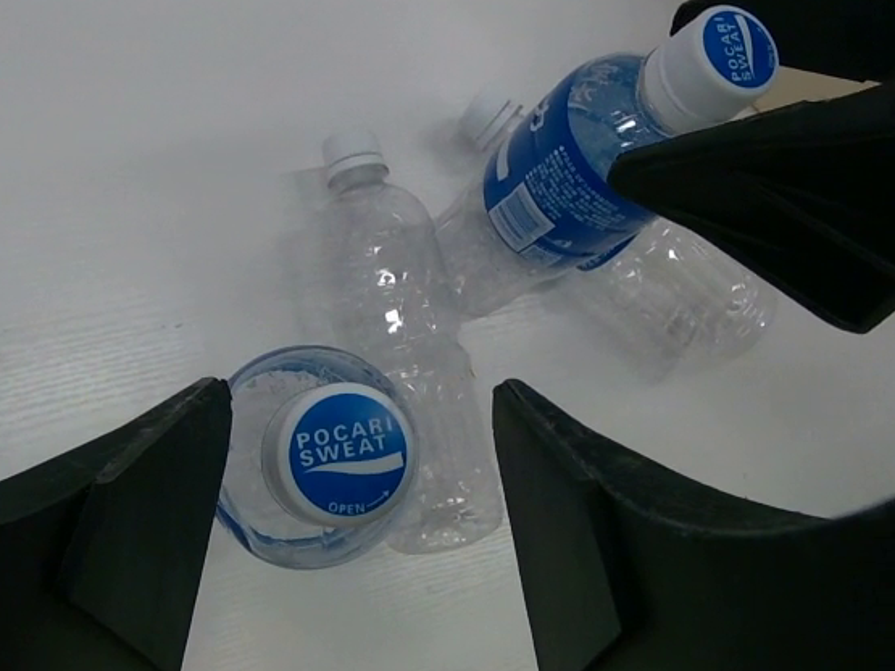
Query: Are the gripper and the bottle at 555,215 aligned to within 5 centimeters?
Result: No.
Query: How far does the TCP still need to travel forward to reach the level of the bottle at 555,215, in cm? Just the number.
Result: 9.8
